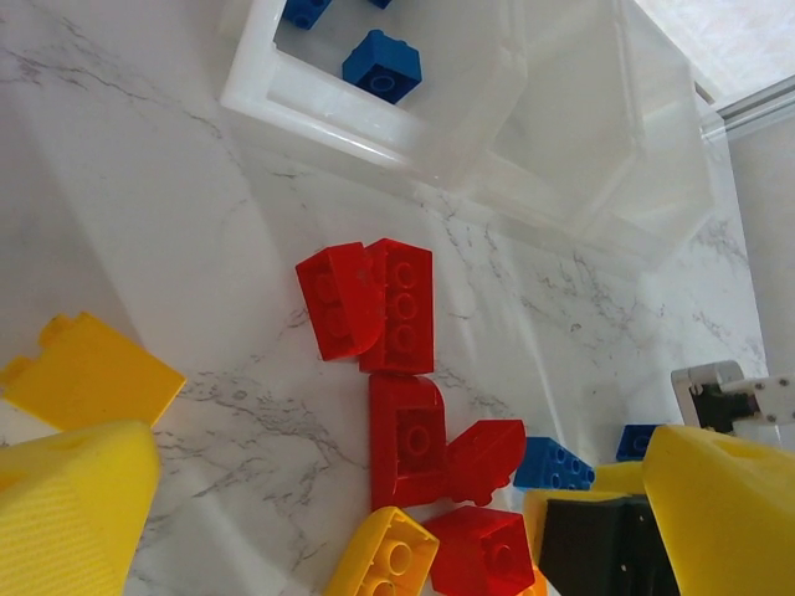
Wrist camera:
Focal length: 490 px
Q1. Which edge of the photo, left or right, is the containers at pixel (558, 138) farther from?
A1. Left.

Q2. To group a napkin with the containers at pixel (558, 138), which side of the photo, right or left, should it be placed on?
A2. Right.

